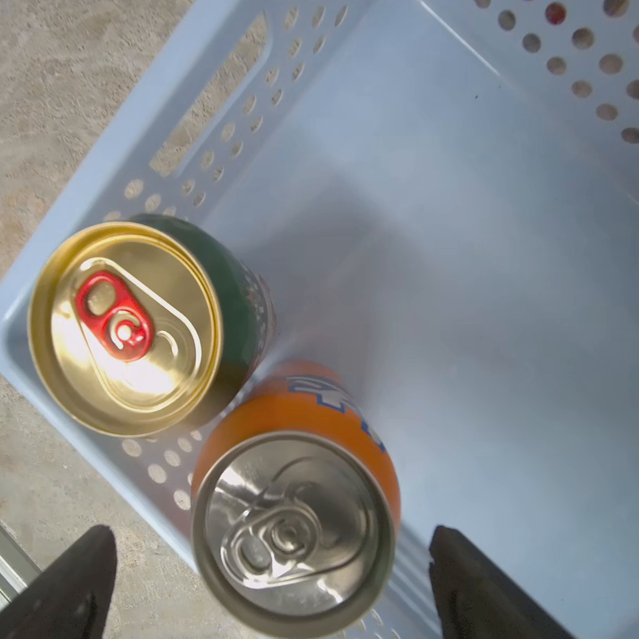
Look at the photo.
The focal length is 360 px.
To center the gripper on the light-blue basket at (519, 245), go left or right?
right
How far is the orange can at (295, 493) from the fingertips, broken down into sideways, up-down and forward-back? Roughly is fine.
right 1 cm, up 1 cm, forward 1 cm
how far in front of the tool tip is the light-blue basket at (519, 245), along the approach
Roughly is fine.
13 cm
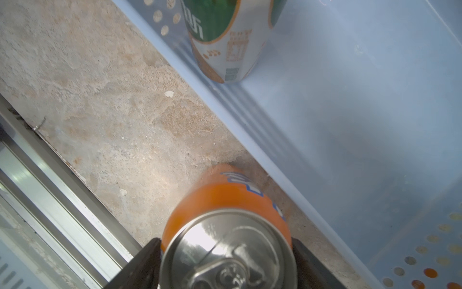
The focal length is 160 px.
How far is the corner orange can at (227, 244) from the fingertips, broken down into sideways, up-down and forward-back? Roughly is fine.
right 0 cm, up 3 cm, back 2 cm
